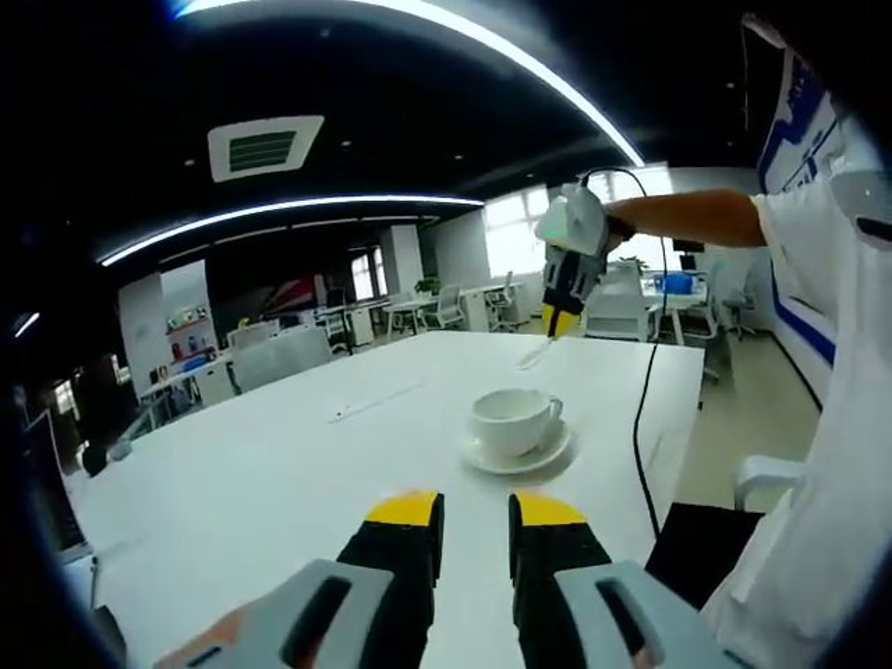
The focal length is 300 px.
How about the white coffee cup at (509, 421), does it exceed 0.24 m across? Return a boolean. False
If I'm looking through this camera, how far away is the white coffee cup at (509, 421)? 32.2 cm
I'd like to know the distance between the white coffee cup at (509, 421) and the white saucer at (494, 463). 6.4 cm
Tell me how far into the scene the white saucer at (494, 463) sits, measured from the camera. 34.6 cm
